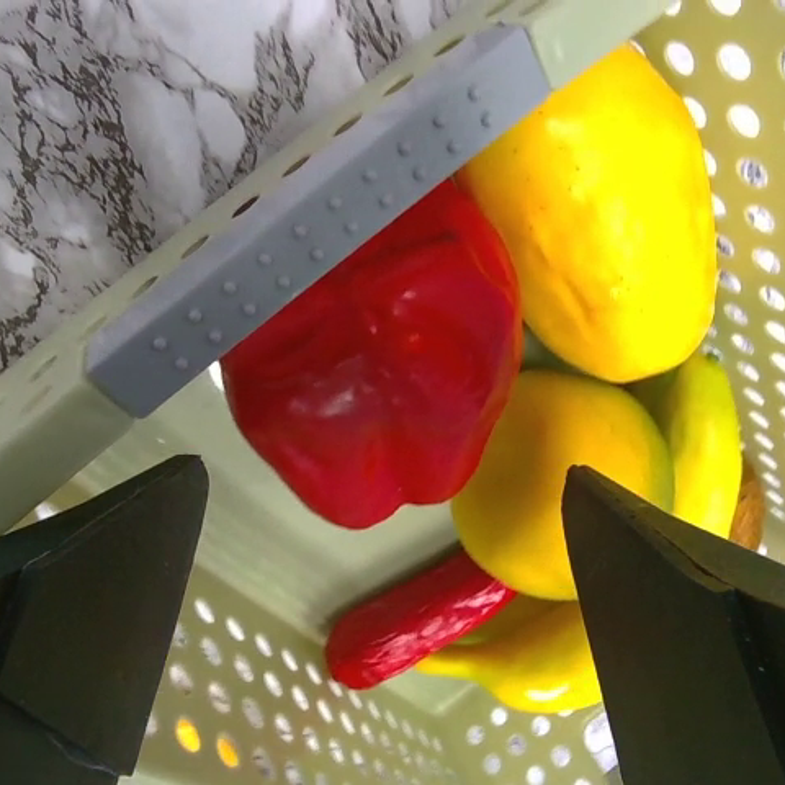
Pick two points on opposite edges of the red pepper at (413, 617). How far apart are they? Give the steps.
Actual size ≈ 2.8 cm
Opposite edges: (396, 585), (432, 651)
Size in the image = √((432 - 396)² + (651 - 585)²) = 75 px
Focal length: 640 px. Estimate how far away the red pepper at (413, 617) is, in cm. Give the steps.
Distance = focal length × actual size / size in the image = 640 × 2.8 / 75 = 23.9 cm
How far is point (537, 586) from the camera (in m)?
0.20
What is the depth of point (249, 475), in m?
0.20
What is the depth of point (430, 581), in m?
0.24
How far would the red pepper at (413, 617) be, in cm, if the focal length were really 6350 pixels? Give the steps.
Distance = focal length × actual size / size in the image = 6350 × 2.8 / 75 = 237.1 cm
